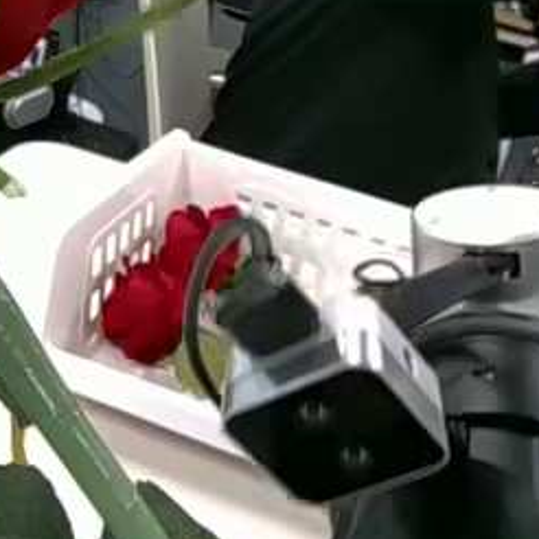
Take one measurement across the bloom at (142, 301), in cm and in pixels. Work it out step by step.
Physical span ≈ 7.4 cm
Endpoints: (142, 264), (142, 362)
Apparent span = 362 - 264 = 98 px
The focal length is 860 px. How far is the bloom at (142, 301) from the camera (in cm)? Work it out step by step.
Distance from the camera = focal length * physical span / apparent span = 860 * 7.4 / 98 = 64.9 cm
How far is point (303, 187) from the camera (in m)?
0.77
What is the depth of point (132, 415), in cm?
61.1
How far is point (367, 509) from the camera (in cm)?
24.0
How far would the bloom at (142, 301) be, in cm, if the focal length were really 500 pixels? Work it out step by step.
Distance from the camera = focal length * physical span / apparent span = 500 * 7.4 / 98 = 37.8 cm
